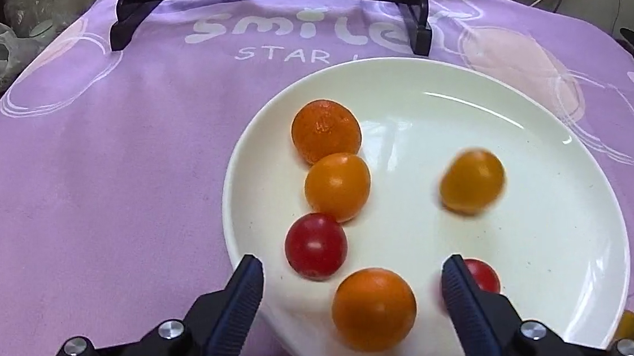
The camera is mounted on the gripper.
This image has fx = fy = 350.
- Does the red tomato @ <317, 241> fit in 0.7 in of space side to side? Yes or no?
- No.
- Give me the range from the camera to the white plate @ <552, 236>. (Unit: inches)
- About 8.1 in from the camera.
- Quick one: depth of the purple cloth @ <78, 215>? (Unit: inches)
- Close to 6.8 in.
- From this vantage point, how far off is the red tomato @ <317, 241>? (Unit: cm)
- 15.9 cm.
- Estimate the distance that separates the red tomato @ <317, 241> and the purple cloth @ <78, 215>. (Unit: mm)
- roughly 161 mm
